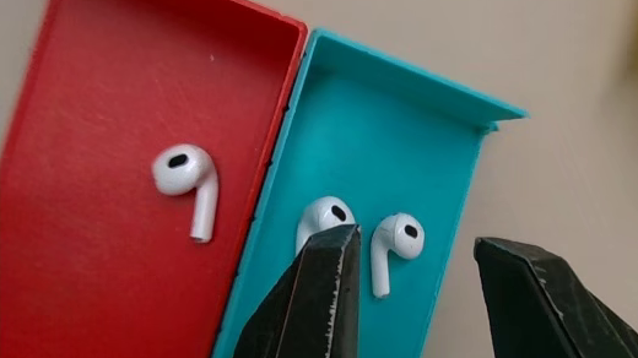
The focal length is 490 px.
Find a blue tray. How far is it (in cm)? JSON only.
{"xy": [384, 136], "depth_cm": 16.5}
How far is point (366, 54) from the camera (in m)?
0.138
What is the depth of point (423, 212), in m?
0.171
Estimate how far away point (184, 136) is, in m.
0.149
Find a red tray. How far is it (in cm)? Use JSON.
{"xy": [152, 60], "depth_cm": 14.5}
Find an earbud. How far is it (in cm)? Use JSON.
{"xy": [183, 168], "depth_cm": 13.9}
